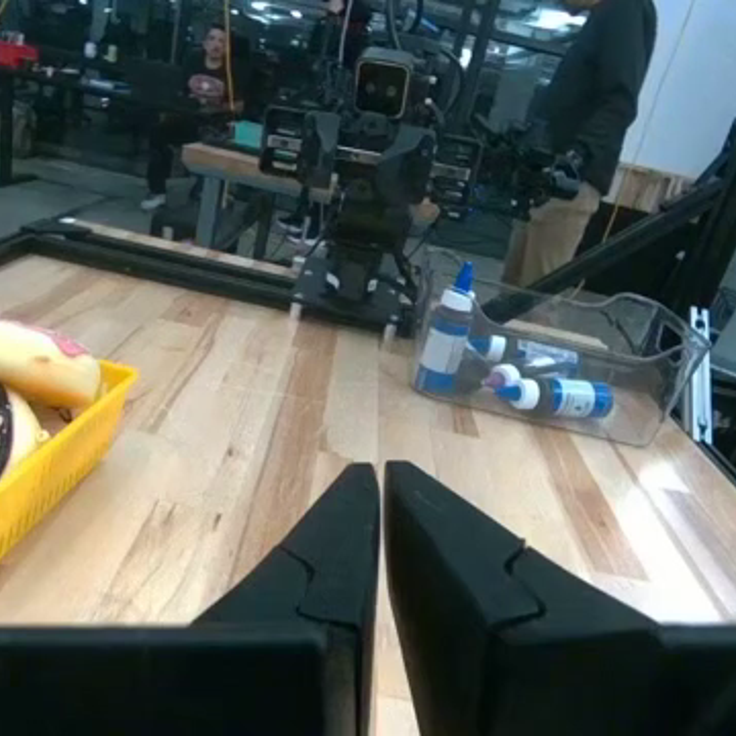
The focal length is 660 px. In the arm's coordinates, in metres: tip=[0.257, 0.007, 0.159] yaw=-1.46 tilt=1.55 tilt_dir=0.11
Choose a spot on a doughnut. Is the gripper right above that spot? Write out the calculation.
Doughnut: at (5, 350)
Where the gripper would land: below the image
Gap right in the image ~ -0.154 m
Gap up in the image ~ 0.208 m
Image right, in the arm's axes = (cos(yaw), sin(yaw)) = (cos(-1.46), sin(-1.46)) = (0.111, -0.994)
Image up, in the arm's axes = (-sin(yaw), cos(yaw)) = (0.994, 0.111)
Move = gap right * image right + gap up * image up = -0.154 * (0.111, -0.994) + 0.208 * (0.994, 0.111) = (0.190, 0.176) m
New position = tip + move = (0.257, 0.007) + (0.190, 0.176) = (0.447, 0.183) m
Distance to move = sqrt(0.190**2 + 0.176**2) = 0.259 m
Lined up (within 0.02 m)? 0.259 >= 0.02, so no
